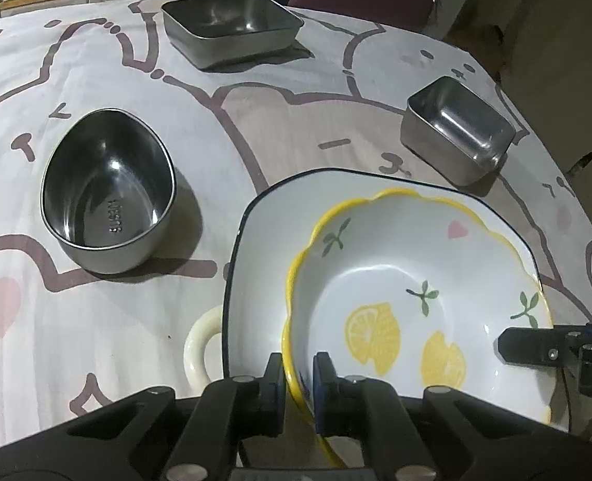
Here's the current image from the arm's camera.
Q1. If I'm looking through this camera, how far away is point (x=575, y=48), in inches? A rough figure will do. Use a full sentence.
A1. The z-distance from the camera to point (x=575, y=48) is 72in.

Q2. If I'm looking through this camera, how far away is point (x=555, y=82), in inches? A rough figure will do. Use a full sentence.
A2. The z-distance from the camera to point (x=555, y=82) is 81in.

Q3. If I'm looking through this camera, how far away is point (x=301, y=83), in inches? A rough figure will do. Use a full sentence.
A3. The z-distance from the camera to point (x=301, y=83) is 15in.

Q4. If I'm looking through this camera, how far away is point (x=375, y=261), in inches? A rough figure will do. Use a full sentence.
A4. The z-distance from the camera to point (x=375, y=261) is 8in.

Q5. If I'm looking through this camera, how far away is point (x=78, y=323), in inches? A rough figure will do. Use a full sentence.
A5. The z-distance from the camera to point (x=78, y=323) is 8in.

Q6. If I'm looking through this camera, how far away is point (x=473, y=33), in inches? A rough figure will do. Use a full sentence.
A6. The z-distance from the camera to point (x=473, y=33) is 94in.

